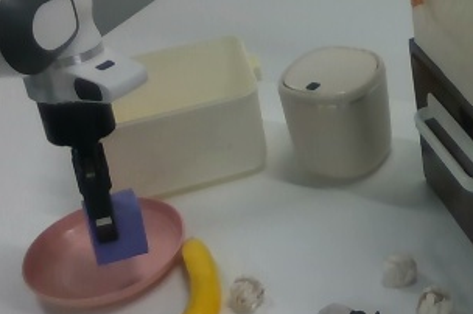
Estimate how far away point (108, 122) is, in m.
1.033
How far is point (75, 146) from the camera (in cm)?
101.7
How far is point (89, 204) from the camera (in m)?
1.020
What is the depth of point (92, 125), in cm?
101.6
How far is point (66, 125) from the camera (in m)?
1.005
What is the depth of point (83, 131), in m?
1.013
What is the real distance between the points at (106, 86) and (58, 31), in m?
0.078
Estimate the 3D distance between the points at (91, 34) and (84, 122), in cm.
9.4
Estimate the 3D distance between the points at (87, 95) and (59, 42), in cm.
7.9
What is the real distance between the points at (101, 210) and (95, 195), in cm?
2.6
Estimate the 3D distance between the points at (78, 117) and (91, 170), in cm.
5.8
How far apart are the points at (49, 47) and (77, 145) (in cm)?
15.3
